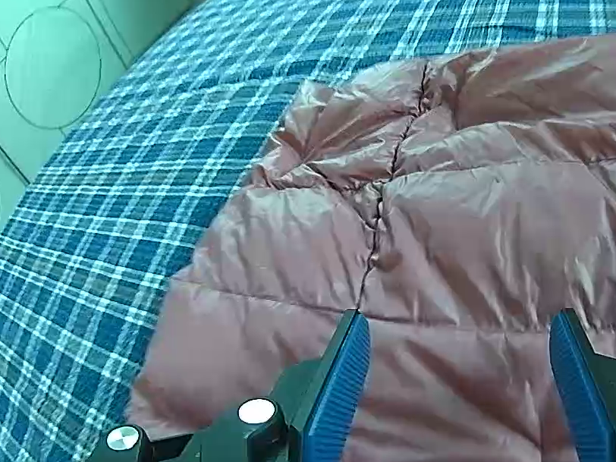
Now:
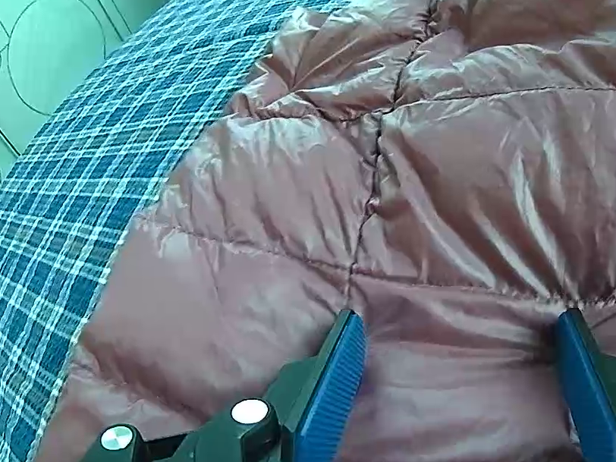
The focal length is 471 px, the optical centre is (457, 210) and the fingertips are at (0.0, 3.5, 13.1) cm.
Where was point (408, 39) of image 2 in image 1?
[404, 114]
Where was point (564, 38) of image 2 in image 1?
[538, 117]
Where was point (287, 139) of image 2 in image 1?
[299, 206]
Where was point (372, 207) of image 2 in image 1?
[373, 261]
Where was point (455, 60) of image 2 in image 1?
[446, 136]
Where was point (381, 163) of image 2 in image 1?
[380, 225]
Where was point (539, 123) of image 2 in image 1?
[516, 186]
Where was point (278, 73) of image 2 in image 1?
[291, 145]
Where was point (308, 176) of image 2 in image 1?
[318, 237]
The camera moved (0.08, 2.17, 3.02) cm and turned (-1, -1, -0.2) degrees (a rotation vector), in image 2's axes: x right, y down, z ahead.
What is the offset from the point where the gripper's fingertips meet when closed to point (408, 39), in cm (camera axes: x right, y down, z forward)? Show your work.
In image 1: (404, 114)
Lens distortion: too large to triangulate
Estimated depth ≈ 18.8 cm
Right of the camera ≈ -2.1 cm
Down from the camera ≈ -7.2 cm
From the fingertips = (right, down, depth) - fingertips = (-2.1, -7.2, 18.8) - (0.0, 3.5, 13.1) = (-2.1, -10.7, 5.7) cm
Between the fingers? no
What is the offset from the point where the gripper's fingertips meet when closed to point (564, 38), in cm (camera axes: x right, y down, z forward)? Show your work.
In image 1: (538, 117)
Lens distortion: too large to triangulate
Estimated depth ≈ 16.4 cm
Right of the camera ≈ 4.0 cm
Down from the camera ≈ -6.4 cm
From the fingertips = (right, down, depth) - fingertips = (4.0, -6.4, 16.4) - (0.0, 3.5, 13.1) = (4.0, -9.9, 3.3) cm
Between the fingers? no
